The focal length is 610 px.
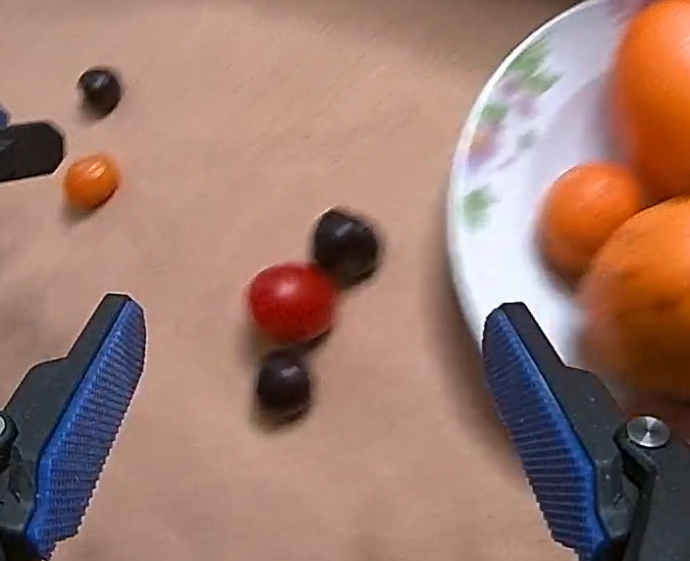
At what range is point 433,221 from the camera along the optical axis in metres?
0.230

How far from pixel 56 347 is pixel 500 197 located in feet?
0.674

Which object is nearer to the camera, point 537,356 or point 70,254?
point 537,356

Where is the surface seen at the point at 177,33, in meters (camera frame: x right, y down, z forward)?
(-0.091, -0.132, 0.299)

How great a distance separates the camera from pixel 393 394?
0.704 feet

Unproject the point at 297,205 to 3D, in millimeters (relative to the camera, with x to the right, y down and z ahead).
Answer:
(-19, -31, 248)

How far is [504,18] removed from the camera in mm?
244

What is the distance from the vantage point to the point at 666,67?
157mm

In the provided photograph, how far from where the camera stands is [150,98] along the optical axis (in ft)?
0.953

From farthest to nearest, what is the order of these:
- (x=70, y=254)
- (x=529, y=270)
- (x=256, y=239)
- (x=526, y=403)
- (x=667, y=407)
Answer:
1. (x=70, y=254)
2. (x=256, y=239)
3. (x=529, y=270)
4. (x=667, y=407)
5. (x=526, y=403)

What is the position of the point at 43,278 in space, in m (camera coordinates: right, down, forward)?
(-0.149, 0.004, 0.276)

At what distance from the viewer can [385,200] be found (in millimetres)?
238

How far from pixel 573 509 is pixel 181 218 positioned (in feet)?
0.730

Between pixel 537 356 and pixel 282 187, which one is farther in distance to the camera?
pixel 282 187

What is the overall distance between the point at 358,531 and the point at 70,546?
127mm

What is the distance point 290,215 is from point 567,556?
0.559ft

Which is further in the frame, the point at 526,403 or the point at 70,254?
the point at 70,254

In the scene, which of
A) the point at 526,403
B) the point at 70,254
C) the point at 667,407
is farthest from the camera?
the point at 70,254

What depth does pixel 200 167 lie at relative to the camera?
0.269 metres

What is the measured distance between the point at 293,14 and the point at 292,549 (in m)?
0.242

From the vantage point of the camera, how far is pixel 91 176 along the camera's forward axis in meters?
0.270

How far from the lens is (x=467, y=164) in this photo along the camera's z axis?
0.201 meters

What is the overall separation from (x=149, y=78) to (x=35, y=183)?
0.087 meters
